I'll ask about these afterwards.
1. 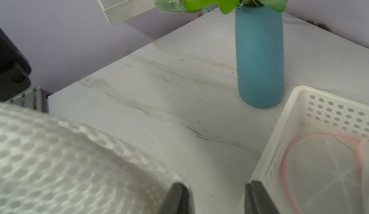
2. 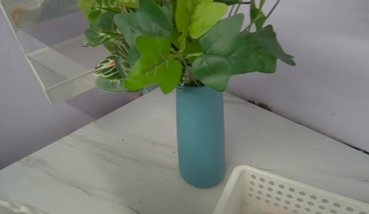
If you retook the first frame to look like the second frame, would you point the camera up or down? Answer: up
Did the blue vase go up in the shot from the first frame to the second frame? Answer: no
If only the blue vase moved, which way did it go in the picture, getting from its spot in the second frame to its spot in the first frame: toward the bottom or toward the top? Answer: toward the top
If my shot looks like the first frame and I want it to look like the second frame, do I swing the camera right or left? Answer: right
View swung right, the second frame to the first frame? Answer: no
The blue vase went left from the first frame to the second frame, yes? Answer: yes
